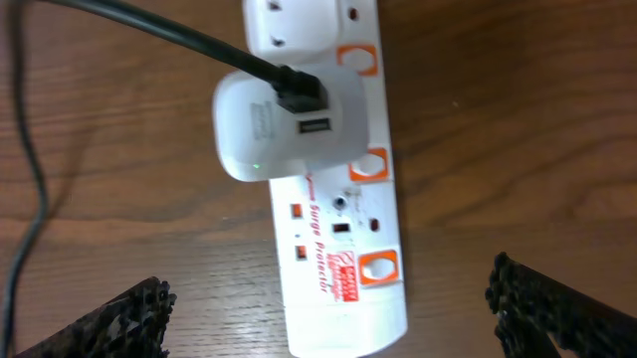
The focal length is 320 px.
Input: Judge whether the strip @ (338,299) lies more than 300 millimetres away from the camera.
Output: no
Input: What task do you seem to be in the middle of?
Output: I seem to be plugging in or unplugging something at a white power strip.
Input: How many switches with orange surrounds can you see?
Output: I can see three switches with orange surrounds.
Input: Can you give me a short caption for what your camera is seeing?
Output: A white surge protector lies on a brown wooden surface, with a white adapter and a black cable attached to it.
